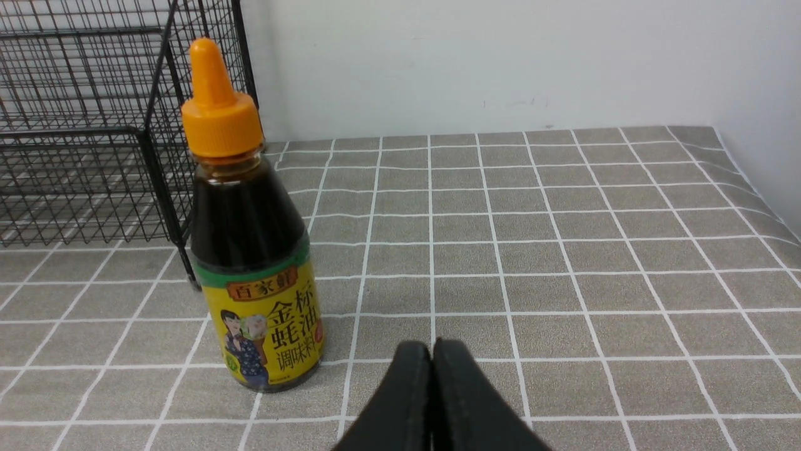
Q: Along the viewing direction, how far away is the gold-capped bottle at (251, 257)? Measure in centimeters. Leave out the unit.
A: 26.7
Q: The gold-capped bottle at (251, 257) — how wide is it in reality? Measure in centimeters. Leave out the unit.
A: 4.7
